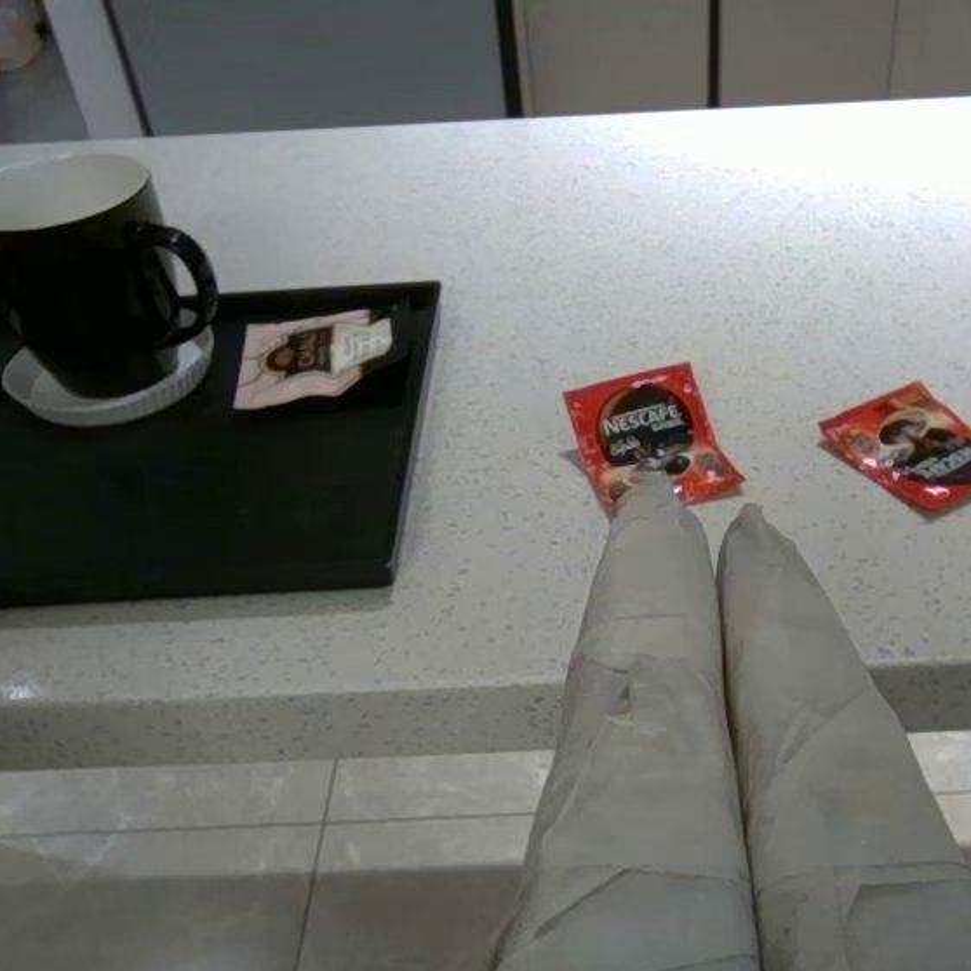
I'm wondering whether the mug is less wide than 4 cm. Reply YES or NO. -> NO
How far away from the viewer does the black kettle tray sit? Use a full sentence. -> In camera coordinates, the black kettle tray has a depth of 50.8 cm.
